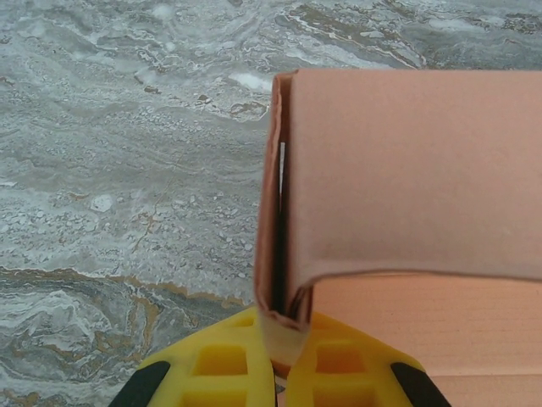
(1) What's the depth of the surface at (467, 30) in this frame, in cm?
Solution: 23.8 centimetres, roughly.
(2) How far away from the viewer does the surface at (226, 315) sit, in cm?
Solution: I'd estimate 13.5 centimetres.
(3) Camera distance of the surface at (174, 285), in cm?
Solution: The depth is 14.2 centimetres.
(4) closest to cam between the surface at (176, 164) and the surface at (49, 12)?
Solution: That would be the surface at (176, 164).
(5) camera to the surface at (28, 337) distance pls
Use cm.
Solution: Around 13.0 centimetres.
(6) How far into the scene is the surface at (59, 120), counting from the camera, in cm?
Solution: The depth is 19.3 centimetres.
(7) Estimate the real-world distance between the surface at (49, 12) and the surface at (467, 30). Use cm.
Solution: Around 31.4 centimetres.
